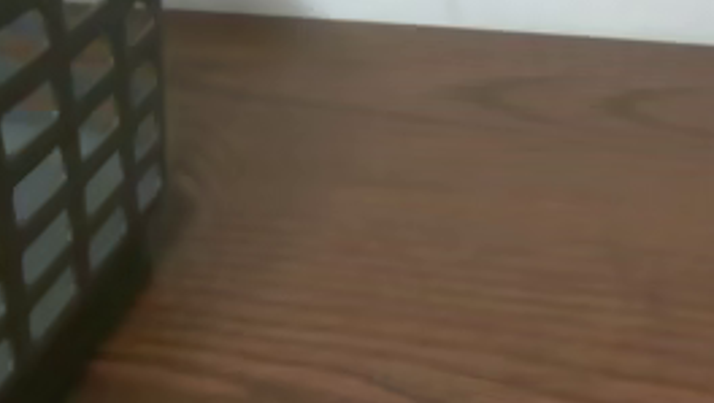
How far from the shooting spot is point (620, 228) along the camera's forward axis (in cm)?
40.7

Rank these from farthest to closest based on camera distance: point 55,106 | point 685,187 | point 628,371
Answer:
point 685,187
point 628,371
point 55,106

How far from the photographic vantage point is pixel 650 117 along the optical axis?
1.609 feet

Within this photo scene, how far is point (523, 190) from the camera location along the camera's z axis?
435mm

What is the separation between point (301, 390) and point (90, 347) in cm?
8.3

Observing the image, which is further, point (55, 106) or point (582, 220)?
point (582, 220)

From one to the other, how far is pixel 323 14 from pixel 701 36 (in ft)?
0.841

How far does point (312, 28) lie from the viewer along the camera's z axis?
0.598 metres

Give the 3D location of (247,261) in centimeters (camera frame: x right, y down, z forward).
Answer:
(-4.6, 2.6, 40.0)

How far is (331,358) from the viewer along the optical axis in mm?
349

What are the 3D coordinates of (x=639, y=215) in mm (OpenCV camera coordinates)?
(138, 7, 414)

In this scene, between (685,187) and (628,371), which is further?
(685,187)

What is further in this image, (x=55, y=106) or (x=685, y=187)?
(x=685, y=187)

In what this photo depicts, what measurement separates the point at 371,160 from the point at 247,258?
9.5 cm

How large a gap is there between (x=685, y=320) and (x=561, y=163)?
0.415ft

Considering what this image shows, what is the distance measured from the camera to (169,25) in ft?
1.982

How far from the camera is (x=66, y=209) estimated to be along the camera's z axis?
1.001 feet

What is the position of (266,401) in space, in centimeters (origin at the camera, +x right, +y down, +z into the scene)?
(-3.1, 7.3, 33.3)

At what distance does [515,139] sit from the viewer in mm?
477

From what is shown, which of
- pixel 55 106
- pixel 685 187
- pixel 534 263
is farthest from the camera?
pixel 685 187

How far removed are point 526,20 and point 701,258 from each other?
0.245 meters

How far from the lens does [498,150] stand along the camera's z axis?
467 millimetres

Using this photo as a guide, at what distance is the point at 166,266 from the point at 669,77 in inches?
12.81
